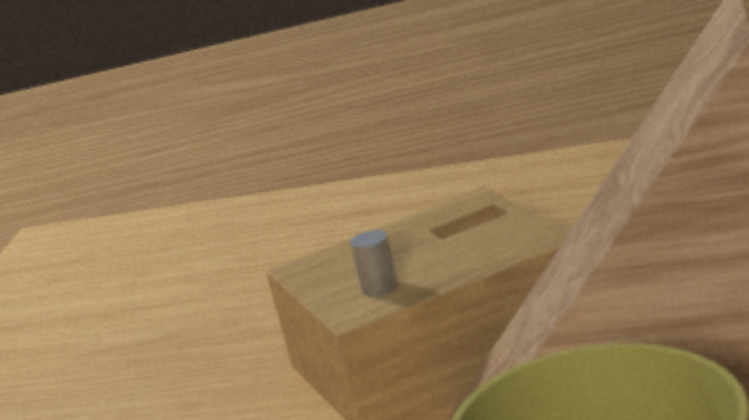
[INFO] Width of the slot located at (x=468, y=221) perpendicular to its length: 0.012 m
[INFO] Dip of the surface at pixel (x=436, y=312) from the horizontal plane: 90°
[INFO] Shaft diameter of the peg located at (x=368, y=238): 0.013 m
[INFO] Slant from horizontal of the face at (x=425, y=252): 0°
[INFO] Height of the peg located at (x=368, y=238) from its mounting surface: 0.019 m
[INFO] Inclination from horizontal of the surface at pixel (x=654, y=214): 90°
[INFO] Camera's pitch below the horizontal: 22°
